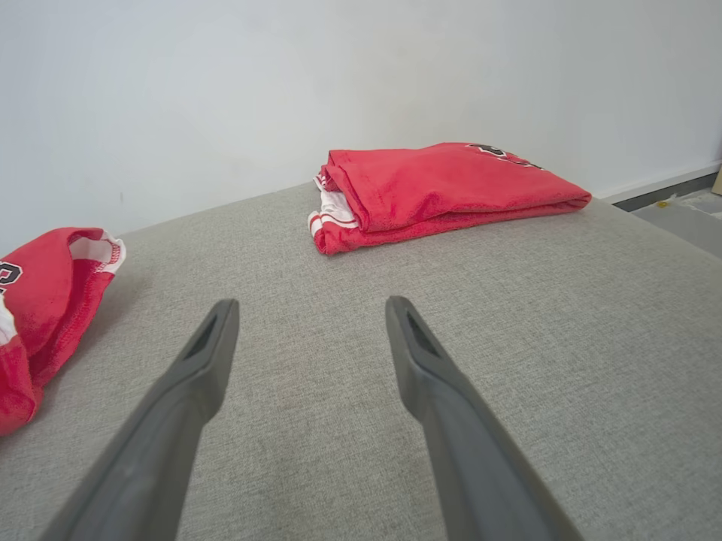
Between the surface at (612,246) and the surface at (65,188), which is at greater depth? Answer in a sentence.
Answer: Looking at the surface at (612,246) and the surface at (65,188), the one further back is the surface at (65,188).
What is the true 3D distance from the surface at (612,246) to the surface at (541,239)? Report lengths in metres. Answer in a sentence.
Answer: Measured in 3D, the distance from the surface at (612,246) to the surface at (541,239) is 0.046 metres.
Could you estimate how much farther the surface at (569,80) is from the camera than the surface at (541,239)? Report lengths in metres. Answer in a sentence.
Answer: Measured from the camera, the surface at (569,80) sits behind the surface at (541,239) by 0.414 metres.
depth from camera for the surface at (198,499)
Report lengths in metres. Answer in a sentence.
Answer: The distance between the lens and the surface at (198,499) is 0.149 metres.
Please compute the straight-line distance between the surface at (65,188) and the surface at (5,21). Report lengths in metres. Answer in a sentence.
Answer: From the surface at (65,188) to the surface at (5,21) it is 0.218 metres.
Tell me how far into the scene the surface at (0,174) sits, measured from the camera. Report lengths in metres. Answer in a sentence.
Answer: Measured from the camera, the surface at (0,174) is 0.491 metres away.
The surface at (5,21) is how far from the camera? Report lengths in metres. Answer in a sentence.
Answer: The surface at (5,21) is at a depth of 0.425 metres.
